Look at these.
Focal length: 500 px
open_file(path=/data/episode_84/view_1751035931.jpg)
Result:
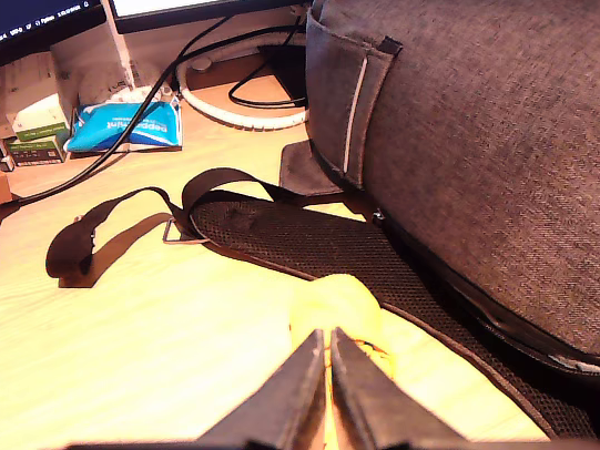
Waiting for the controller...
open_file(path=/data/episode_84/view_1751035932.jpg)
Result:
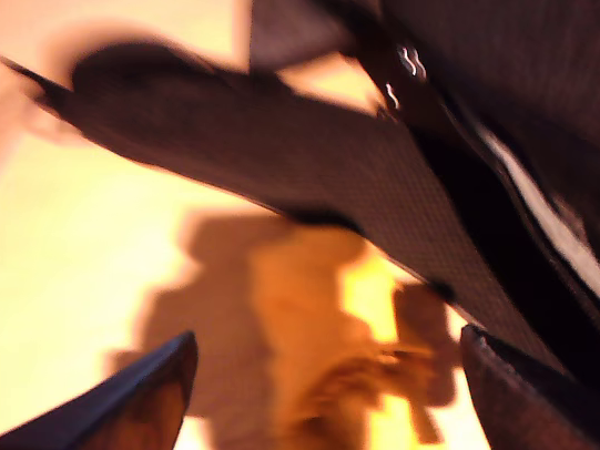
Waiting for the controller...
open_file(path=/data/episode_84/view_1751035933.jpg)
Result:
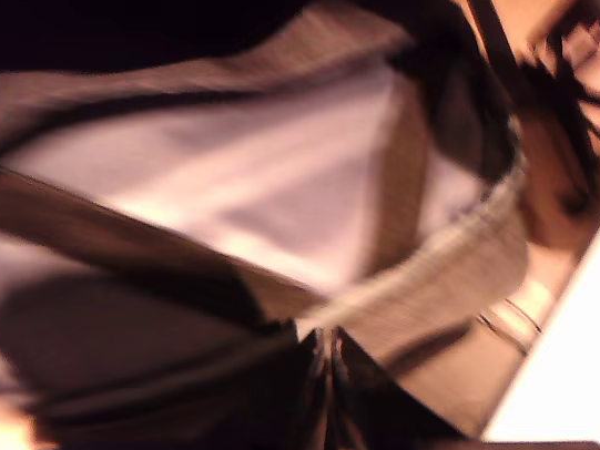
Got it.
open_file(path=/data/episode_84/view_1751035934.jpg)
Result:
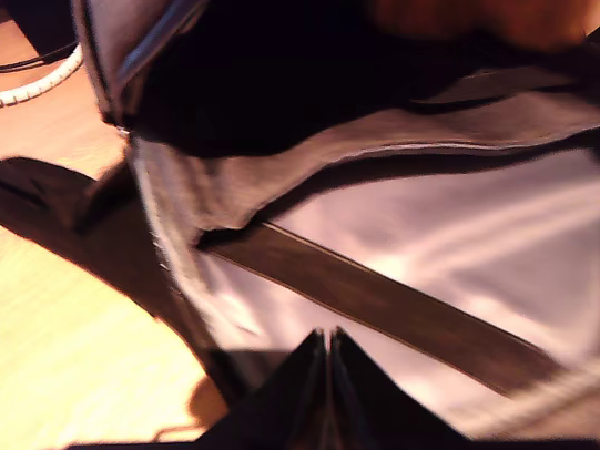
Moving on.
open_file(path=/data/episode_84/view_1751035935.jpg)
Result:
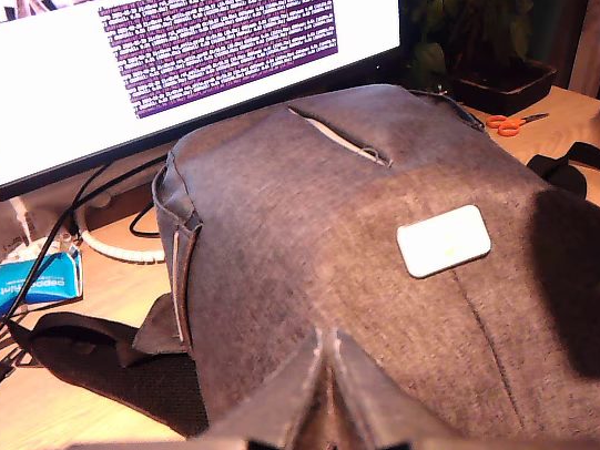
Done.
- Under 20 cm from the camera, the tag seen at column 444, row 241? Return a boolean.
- False
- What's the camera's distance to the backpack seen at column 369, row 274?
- Depth: 26.5 cm.
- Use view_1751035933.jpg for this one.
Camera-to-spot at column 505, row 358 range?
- 32.7 cm.
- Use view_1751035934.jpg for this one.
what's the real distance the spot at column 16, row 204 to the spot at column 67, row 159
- It comes to 6.0 cm.
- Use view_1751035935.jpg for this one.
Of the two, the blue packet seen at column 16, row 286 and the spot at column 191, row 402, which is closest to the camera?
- The spot at column 191, row 402.
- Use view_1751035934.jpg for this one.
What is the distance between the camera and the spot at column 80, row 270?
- Around 38.4 cm.
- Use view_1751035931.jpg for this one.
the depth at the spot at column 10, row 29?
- 44.8 cm, roughly.
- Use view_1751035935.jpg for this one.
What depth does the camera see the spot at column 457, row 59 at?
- 77.7 cm or so.
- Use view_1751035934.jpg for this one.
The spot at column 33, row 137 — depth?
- The spot at column 33, row 137 sits about 45.4 cm away.
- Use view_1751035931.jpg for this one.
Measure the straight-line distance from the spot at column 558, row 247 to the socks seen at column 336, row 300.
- 14.5 cm
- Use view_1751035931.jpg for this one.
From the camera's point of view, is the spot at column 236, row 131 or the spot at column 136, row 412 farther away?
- The more distant is the spot at column 236, row 131.
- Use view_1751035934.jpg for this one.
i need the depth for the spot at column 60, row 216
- Looks like 39.6 cm.
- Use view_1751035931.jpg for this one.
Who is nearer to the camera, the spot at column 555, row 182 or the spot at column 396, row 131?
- The closer one is the spot at column 555, row 182.
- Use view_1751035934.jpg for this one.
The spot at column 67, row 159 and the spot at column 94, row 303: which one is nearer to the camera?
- The spot at column 94, row 303.
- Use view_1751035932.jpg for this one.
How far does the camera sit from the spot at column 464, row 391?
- Estimated at 24.5 cm.
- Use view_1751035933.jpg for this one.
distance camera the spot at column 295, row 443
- That's 8.5 cm.
